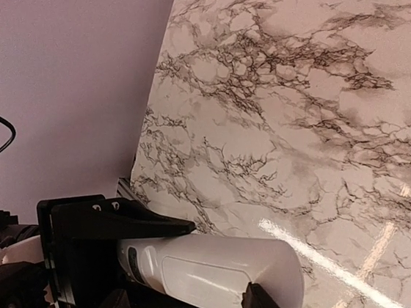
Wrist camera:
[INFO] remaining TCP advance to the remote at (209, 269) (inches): 0.8
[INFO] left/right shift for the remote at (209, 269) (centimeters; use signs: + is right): 1.1
